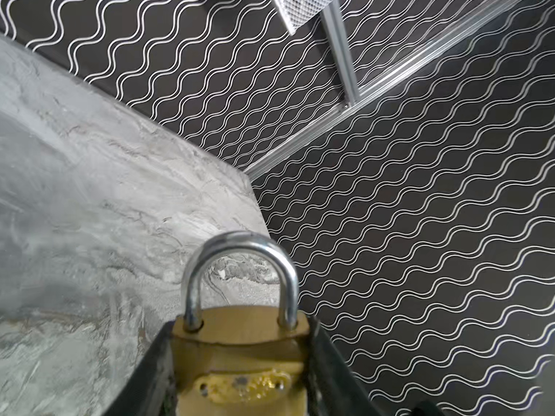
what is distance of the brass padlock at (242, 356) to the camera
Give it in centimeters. About 7.5 cm
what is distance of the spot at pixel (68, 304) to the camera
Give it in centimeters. About 21.9 cm
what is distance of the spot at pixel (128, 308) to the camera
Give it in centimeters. About 27.2 cm
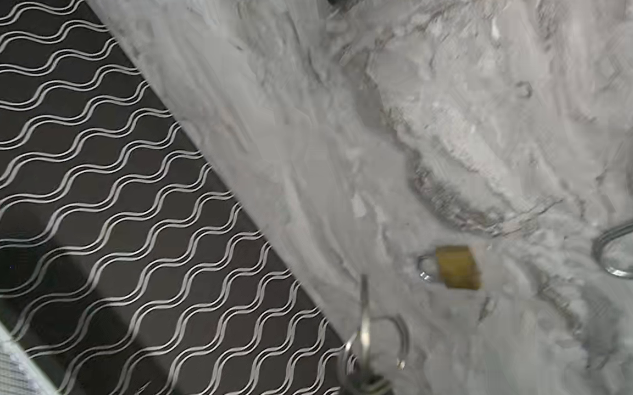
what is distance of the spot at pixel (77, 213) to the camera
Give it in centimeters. About 56.8 cm
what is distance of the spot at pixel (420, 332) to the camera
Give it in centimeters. About 49.8 cm
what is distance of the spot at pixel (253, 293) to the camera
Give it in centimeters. About 63.9 cm
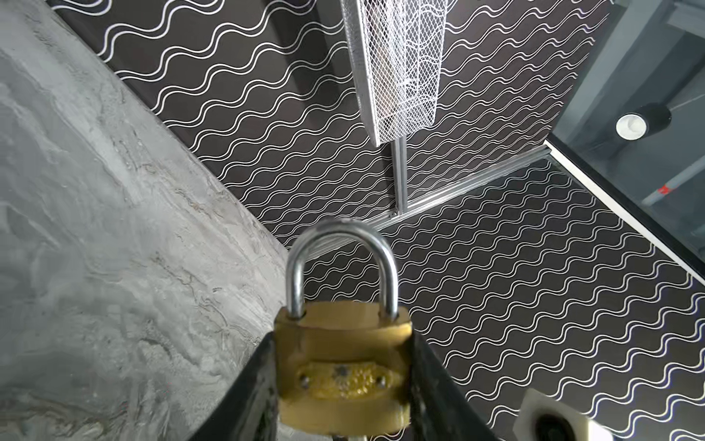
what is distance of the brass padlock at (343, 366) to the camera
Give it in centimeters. About 7.7 cm
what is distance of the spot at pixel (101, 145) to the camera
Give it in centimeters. About 25.7 cm
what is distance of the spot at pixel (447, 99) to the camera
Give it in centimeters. About 59.6 cm
